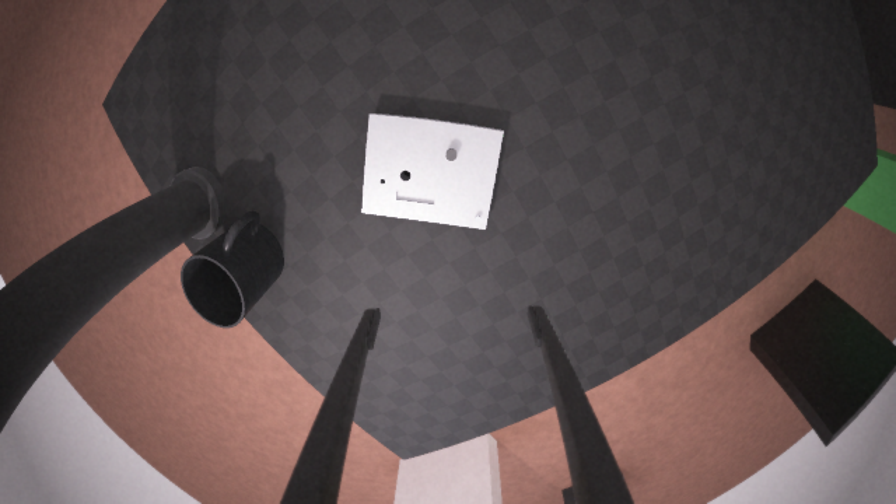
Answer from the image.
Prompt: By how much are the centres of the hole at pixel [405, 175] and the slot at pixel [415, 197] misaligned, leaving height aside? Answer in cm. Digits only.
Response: 2.3

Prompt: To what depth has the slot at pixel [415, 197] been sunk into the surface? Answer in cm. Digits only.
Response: 0.4

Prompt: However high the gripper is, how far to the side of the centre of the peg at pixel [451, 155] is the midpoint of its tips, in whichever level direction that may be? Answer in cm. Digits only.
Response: 3.4

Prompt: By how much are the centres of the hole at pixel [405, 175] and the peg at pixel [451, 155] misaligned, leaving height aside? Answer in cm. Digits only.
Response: 4.8

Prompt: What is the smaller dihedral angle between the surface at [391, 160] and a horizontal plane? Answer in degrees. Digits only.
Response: 0

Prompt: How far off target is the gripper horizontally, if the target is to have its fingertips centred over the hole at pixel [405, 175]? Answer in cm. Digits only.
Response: 4.9

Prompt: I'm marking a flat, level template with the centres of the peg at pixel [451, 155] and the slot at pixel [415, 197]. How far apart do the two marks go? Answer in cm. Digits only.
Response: 5.4

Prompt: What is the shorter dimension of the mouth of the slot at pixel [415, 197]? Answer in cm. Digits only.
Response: 1.0

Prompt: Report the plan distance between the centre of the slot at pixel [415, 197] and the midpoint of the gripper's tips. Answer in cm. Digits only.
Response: 3.9

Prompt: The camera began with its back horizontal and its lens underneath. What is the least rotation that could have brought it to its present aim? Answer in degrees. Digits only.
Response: 25

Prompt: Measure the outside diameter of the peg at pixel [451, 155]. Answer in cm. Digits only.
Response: 1.0

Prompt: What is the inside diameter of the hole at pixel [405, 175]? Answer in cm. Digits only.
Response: 1.1

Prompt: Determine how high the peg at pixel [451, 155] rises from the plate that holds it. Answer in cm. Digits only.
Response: 1.1

